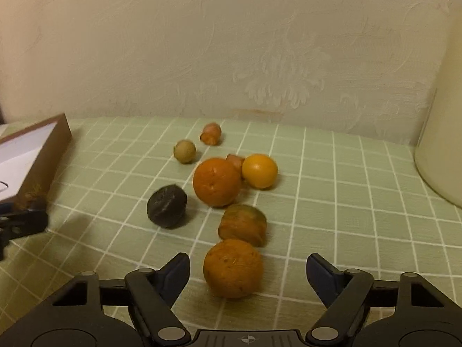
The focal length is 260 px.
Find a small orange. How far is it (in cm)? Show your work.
Location: (259, 170)
Edges: (242, 166), (276, 175)
Size in pixels = √((276 − 242)² + (175 − 166)²) = 35 px
Real size ≈ 3.3 cm
Depth = focal length × real size ÷ size in pixels = 260 × 3.3 ÷ 35 = 24.5 cm
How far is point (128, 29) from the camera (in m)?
0.318
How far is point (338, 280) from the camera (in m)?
0.099
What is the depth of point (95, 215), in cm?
23.5
